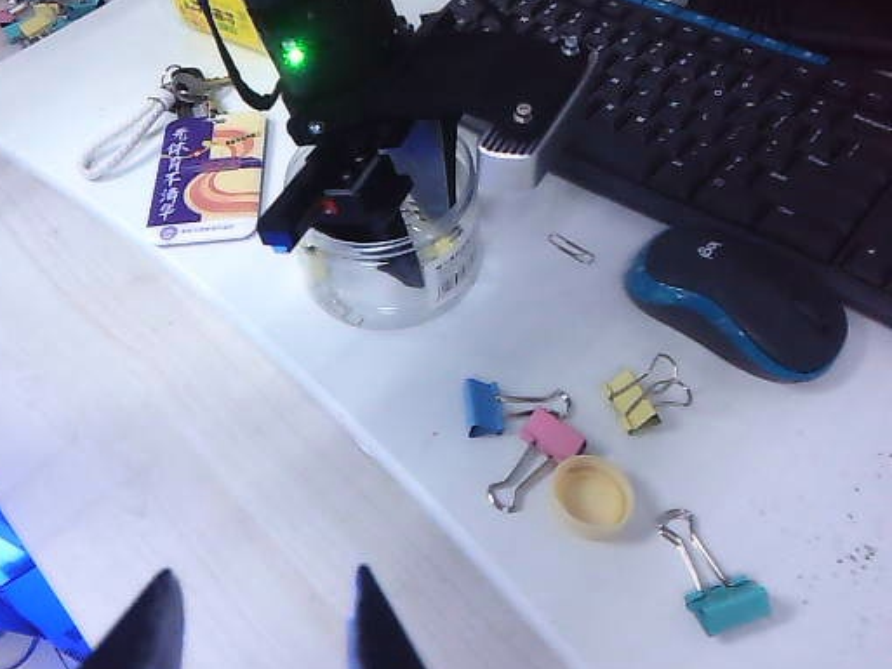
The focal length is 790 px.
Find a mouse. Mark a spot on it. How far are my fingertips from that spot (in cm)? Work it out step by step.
Where the fingertips would meet: at (271, 577), depth ≈ 9.6 cm
Mouse: at (727, 291), depth ≈ 35.8 cm
Forward = object depth − fingertip depth = 35.8 − 9.6 = 26.2 cm
Right of the fingertips ≈ 18.1 cm
Down from the fingertips ≈ -2.8 cm
Total distance = √(forward² + right² + down²) = √(26.2² + 18.1² + (-2.8)²) = 32.0 cm
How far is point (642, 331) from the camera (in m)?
0.39
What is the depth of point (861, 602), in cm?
30.0
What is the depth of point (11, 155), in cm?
55.3
